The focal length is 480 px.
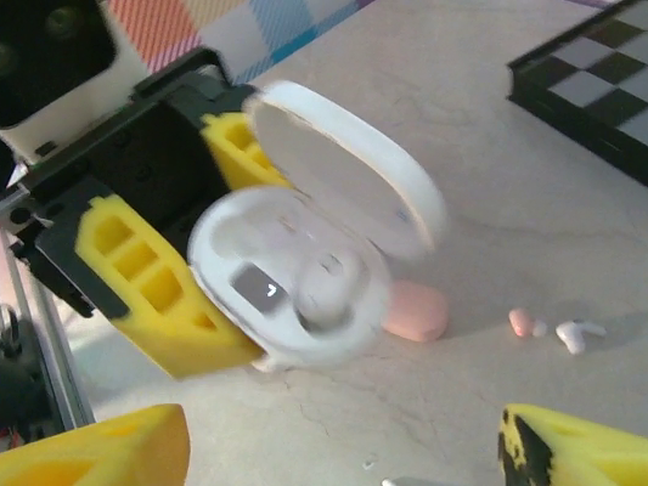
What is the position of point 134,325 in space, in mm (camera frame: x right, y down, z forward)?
(-49, 21, 125)

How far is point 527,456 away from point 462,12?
682 millimetres

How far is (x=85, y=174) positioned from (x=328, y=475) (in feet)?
0.881

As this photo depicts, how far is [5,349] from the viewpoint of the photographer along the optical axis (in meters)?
0.478

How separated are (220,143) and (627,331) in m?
0.320

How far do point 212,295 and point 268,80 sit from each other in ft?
1.993

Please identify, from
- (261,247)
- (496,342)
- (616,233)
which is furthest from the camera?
(616,233)

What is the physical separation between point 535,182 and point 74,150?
0.394 m

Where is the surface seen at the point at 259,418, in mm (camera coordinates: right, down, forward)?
(-50, 137, 372)

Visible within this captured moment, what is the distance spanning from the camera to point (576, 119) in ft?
1.407

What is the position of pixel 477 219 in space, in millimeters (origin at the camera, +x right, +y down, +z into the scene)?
(138, -21, 428)

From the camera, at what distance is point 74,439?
0.248 feet

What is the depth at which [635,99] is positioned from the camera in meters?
0.407

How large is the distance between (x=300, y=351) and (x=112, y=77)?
117 mm

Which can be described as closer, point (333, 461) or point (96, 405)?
point (333, 461)

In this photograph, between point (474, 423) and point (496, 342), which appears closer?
point (474, 423)

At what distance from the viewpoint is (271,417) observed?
37.0 cm

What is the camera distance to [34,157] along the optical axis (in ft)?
0.526

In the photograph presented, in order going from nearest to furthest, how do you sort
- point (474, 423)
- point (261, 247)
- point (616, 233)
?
point (261, 247)
point (474, 423)
point (616, 233)

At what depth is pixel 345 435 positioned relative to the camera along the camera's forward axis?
0.344 metres

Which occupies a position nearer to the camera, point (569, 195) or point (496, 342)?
point (496, 342)

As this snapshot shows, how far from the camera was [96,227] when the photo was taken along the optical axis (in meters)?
0.136

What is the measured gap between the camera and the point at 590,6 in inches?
22.63
